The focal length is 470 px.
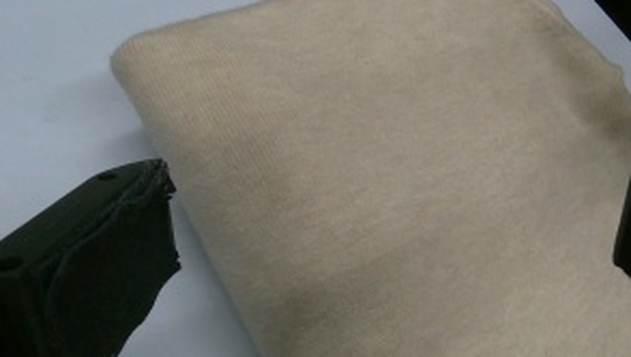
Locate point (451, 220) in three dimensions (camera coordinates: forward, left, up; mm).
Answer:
(166, -50, -15)

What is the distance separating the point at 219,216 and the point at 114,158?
0.063 meters

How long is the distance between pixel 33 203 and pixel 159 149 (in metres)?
0.050

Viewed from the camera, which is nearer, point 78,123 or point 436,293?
point 436,293

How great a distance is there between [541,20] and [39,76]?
23.4 centimetres

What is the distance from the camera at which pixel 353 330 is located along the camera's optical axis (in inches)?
5.56

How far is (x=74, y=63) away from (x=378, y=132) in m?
0.135

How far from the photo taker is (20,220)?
173mm

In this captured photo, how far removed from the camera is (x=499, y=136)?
0.197m

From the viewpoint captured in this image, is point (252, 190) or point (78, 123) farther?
point (78, 123)

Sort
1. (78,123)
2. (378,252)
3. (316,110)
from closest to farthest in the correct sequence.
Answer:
(378,252), (316,110), (78,123)

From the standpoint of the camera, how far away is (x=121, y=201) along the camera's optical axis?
0.255 ft

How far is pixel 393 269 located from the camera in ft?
0.486

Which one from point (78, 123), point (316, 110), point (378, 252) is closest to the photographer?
point (378, 252)

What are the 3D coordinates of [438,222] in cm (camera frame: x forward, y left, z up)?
(16.4, -4.5, -1.6)

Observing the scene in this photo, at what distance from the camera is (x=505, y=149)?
7.68 inches

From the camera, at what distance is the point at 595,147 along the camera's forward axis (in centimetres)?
22.3

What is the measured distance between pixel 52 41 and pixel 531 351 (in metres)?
0.229

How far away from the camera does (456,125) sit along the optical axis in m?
0.192

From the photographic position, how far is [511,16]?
0.227 metres

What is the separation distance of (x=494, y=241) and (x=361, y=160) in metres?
0.060

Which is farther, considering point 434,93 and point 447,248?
point 434,93

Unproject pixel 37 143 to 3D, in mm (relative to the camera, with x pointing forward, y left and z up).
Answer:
(188, 105, 13)
